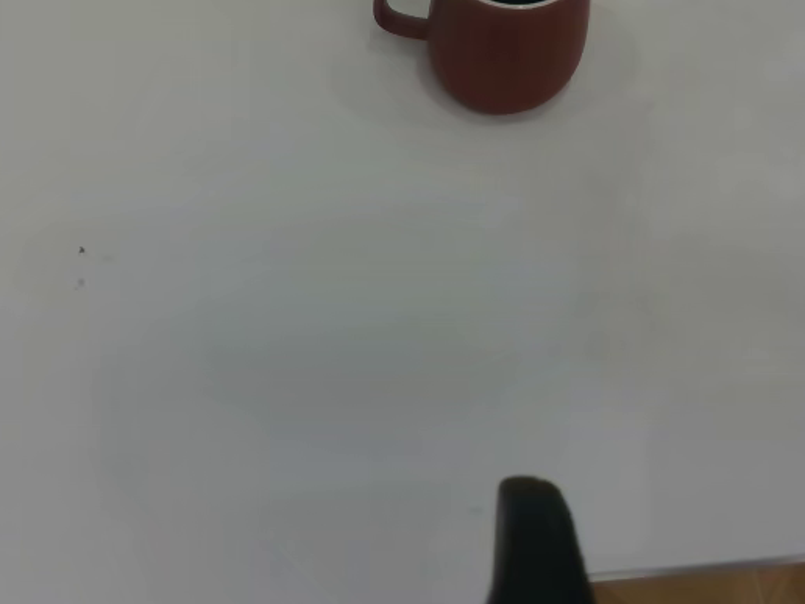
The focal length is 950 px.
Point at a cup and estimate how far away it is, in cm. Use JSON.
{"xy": [503, 28], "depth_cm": 52.7}
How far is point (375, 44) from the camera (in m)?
0.622
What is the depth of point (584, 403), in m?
0.506
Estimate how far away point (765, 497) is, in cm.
48.0
